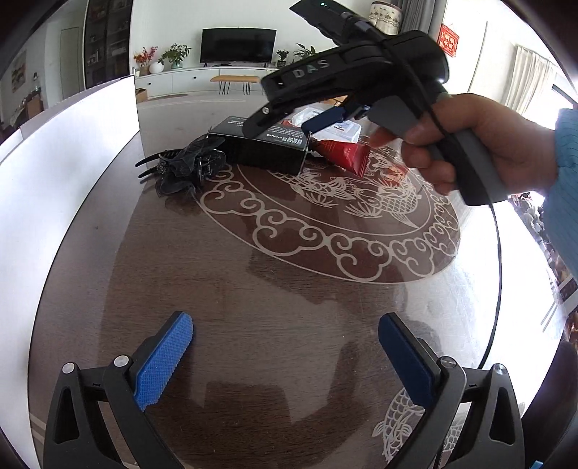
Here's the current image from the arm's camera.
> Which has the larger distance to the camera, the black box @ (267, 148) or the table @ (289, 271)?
Farther: the black box
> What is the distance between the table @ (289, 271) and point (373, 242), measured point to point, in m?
Estimated: 0.082 m.
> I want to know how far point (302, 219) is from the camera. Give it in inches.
Roughly 7.2 in.
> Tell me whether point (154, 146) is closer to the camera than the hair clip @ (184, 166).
no
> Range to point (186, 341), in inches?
Close to 3.9 in.
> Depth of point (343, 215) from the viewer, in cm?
It's about 19.4 cm away.
